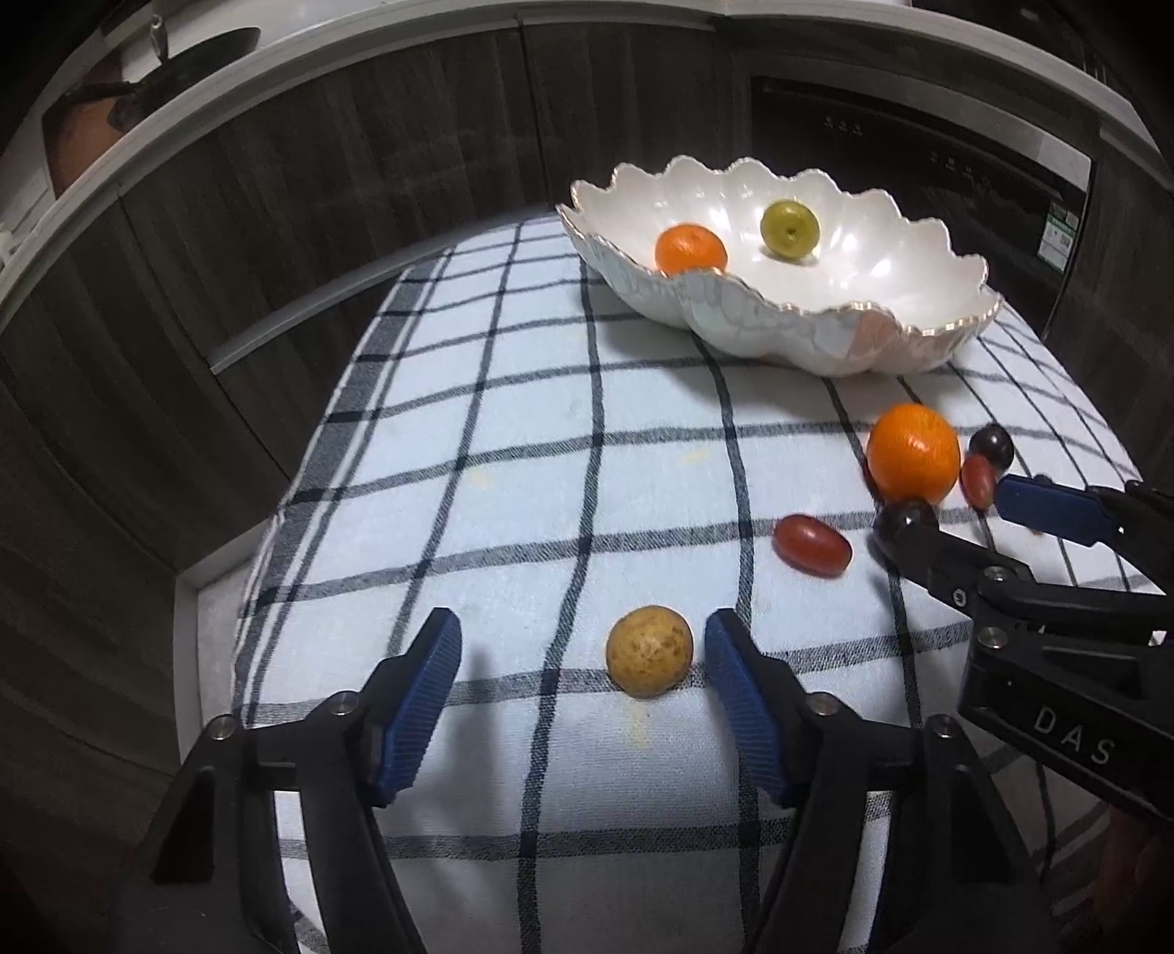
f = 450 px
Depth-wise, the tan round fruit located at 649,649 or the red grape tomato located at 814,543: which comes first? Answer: the tan round fruit
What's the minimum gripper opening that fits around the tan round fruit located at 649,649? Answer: 2.5 centimetres
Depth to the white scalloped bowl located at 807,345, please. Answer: 16.5 centimetres
